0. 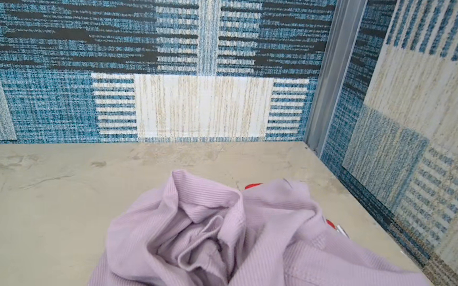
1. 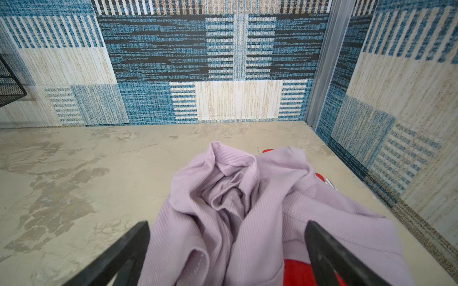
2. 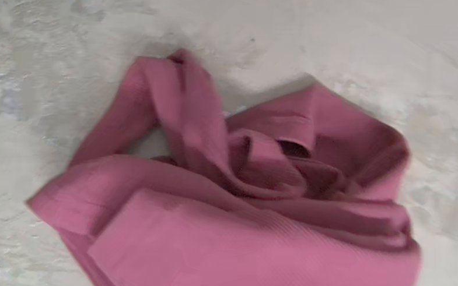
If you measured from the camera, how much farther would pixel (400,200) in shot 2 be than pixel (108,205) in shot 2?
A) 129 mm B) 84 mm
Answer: B)
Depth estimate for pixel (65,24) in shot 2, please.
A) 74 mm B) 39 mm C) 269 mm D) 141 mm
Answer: C)
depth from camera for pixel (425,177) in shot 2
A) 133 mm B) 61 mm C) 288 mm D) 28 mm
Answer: C)
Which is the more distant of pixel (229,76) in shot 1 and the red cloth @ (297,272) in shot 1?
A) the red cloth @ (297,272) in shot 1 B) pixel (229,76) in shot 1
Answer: B)
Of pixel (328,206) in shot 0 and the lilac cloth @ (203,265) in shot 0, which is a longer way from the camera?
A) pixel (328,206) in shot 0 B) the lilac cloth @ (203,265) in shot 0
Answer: A)
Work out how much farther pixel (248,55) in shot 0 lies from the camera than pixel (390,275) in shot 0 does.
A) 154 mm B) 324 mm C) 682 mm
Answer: B)
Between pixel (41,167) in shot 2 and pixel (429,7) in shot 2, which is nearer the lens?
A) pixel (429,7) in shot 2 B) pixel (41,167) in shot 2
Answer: B)
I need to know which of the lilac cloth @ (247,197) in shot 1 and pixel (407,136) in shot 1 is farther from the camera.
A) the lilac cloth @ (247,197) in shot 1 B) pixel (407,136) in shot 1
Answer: B)
